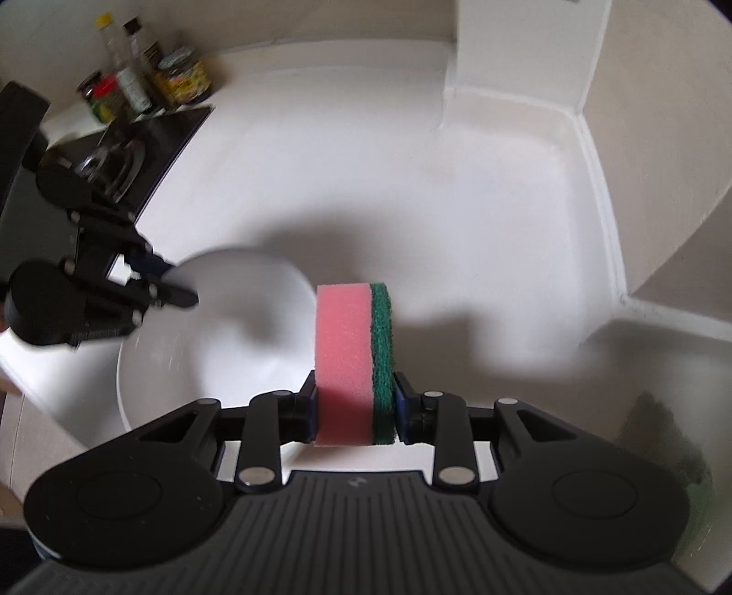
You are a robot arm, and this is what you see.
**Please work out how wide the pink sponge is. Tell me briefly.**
Approximately 29 mm.

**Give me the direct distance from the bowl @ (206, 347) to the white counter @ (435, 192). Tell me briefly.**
Close to 240 mm.

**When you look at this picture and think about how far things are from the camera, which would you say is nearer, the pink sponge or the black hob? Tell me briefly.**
It looks like the pink sponge is nearer.

